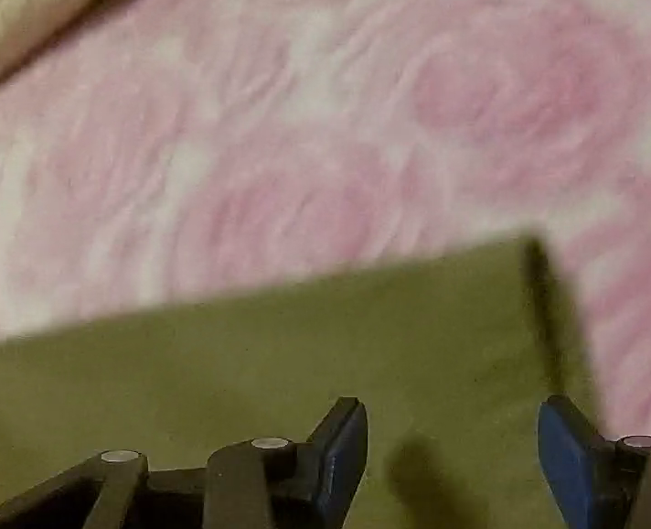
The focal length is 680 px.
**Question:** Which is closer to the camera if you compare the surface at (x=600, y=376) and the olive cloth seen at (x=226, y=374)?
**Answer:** Looks like the surface at (x=600, y=376).

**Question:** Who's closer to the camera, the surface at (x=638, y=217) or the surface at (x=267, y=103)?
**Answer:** The surface at (x=638, y=217) is closest.

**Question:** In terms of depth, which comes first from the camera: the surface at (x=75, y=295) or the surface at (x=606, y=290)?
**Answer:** The surface at (x=606, y=290), by the look of it.

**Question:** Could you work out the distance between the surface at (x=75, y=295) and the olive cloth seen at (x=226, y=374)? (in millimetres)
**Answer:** Looks like 114 mm.

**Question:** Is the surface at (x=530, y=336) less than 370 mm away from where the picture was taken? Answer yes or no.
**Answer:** Yes

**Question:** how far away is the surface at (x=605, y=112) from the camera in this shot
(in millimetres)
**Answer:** Estimated at 222 mm.

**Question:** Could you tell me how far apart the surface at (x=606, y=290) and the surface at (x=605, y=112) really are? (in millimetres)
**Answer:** They're about 71 mm apart.

